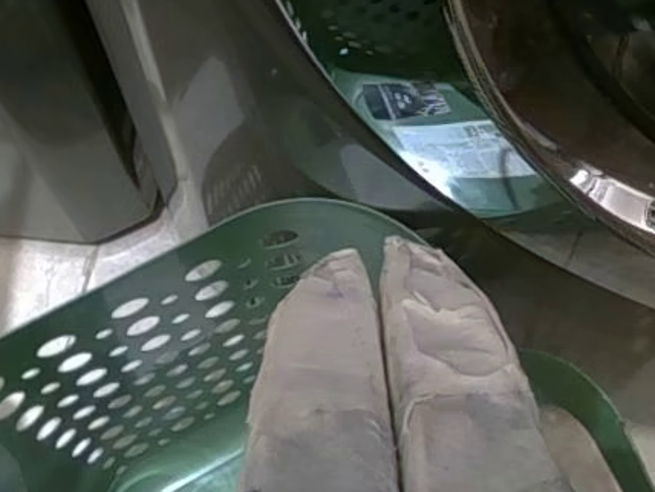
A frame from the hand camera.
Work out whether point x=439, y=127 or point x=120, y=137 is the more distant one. Point x=120, y=137.
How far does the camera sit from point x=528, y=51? About 11.4 inches.
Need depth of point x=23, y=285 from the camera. About 28.4 inches.
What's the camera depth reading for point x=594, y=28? About 11.7 inches.
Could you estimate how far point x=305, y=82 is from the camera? About 13.2 inches.
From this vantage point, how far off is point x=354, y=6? About 10.9 inches.
